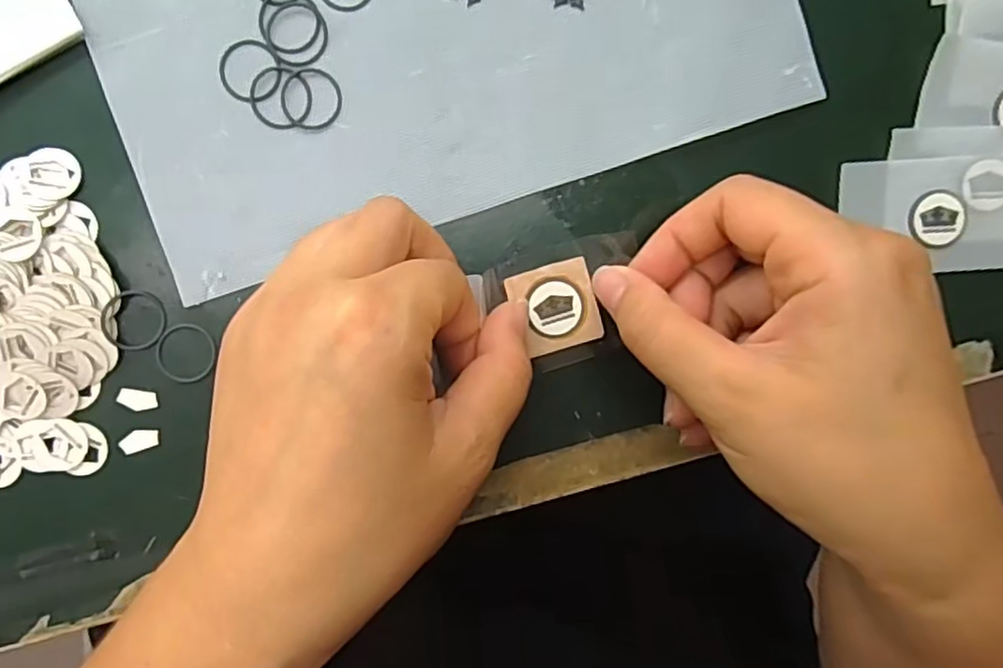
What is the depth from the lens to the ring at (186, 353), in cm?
22.7
